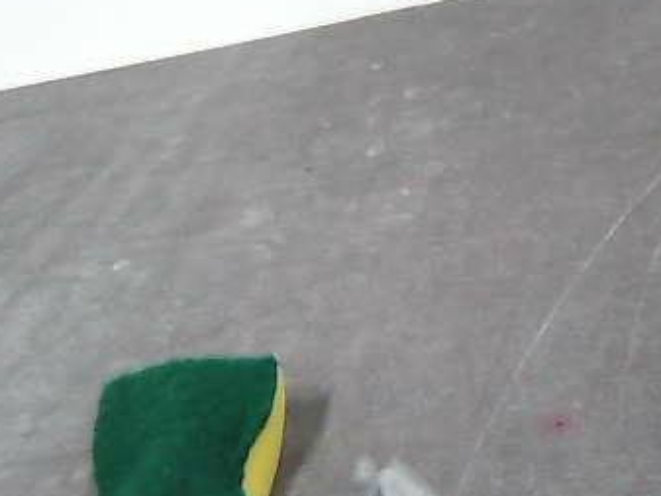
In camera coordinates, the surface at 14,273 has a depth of 51.0 cm.
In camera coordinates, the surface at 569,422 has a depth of 29.5 cm.
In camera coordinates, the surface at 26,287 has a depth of 49.1 cm.
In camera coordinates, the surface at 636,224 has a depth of 38.8 cm.
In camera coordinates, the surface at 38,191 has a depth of 61.0 cm.
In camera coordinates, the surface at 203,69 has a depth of 76.0 cm.
